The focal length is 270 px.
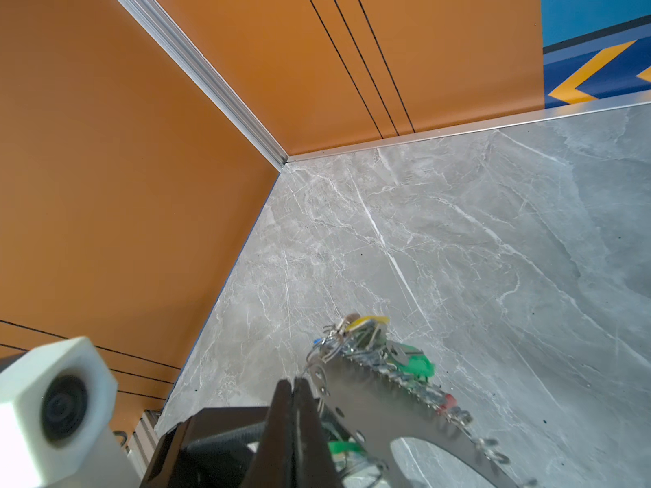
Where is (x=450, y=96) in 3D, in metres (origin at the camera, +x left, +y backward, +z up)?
(-0.214, -0.502, 0.242)

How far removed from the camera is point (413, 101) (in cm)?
53.4

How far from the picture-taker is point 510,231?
38.7cm

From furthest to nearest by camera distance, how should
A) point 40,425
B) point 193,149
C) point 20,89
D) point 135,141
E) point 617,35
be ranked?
point 193,149, point 135,141, point 20,89, point 617,35, point 40,425

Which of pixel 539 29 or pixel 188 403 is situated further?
pixel 188 403

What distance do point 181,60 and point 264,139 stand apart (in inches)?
10.49

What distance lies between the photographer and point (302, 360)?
1.506 ft

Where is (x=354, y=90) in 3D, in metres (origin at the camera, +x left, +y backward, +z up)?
(-0.054, -0.555, 0.292)

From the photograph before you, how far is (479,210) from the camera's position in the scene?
0.422 metres

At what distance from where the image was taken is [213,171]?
27.03 inches

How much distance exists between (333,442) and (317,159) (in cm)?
65.2

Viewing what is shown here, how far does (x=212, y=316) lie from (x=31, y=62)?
0.575m

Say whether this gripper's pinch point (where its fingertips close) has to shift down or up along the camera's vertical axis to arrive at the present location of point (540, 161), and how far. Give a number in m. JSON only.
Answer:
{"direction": "up", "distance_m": 0.154}

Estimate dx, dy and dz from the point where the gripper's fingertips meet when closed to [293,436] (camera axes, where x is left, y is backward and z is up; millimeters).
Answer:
(-4, 25, 3)

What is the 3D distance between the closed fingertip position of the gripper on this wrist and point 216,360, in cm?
55.6

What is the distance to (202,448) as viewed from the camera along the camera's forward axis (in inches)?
4.67

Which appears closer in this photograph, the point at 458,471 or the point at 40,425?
the point at 40,425

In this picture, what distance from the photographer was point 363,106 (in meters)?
0.581

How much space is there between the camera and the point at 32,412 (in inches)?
2.66

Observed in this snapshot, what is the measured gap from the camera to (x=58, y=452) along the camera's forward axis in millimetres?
73

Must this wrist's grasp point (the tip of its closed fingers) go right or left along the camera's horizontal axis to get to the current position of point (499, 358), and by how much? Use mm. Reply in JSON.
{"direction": "right", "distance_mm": 201}

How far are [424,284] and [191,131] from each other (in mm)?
607

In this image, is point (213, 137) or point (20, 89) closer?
point (20, 89)

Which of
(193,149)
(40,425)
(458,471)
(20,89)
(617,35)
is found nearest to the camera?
(40,425)

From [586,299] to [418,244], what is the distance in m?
0.187

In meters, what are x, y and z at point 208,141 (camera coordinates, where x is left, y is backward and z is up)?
(0.304, -0.671, 0.249)
